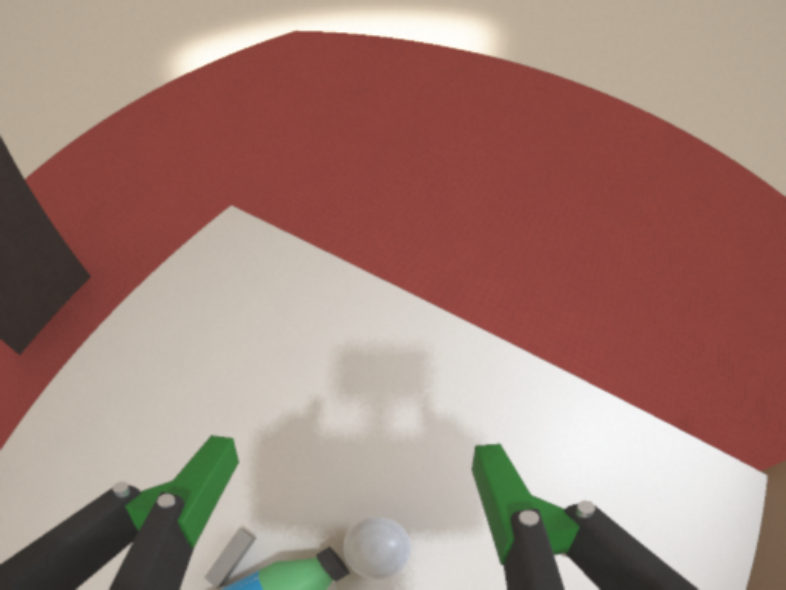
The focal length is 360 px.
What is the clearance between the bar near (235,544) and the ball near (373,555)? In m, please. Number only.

0.088

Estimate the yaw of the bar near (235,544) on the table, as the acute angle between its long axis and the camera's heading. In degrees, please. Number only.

29

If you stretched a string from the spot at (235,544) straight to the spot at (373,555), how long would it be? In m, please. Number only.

0.136

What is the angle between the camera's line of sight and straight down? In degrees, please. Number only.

37

